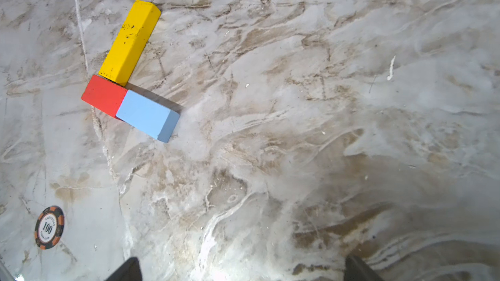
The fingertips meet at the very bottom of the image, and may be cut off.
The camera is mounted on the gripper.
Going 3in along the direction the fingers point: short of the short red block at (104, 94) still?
Yes
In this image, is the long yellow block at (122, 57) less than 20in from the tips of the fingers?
Yes
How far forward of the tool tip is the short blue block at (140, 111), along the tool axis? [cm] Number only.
14.1
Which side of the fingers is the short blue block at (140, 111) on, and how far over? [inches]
left 3.9
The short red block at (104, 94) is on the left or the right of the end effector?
left
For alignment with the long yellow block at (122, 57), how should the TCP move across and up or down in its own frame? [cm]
left 13.1, up 5.0
